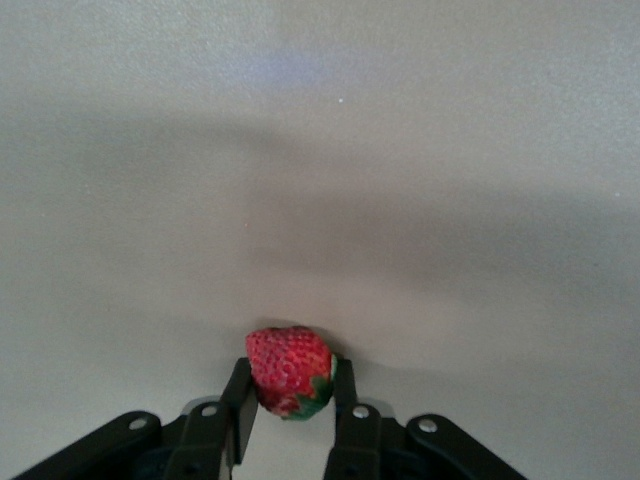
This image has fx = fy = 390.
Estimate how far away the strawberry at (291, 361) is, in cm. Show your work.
True size ~ 3.3 cm
Endpoints: (285, 328), (304, 419)
Size in the image = sqrt((304 - 285)**2 + (419 - 328)**2) = 93 px
Distance from the camera = focal length * true size / size in the image = 390 * 3.3 / 93 = 13.8 cm
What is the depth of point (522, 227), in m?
0.135
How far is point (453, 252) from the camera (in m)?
0.140
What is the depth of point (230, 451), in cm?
11.9
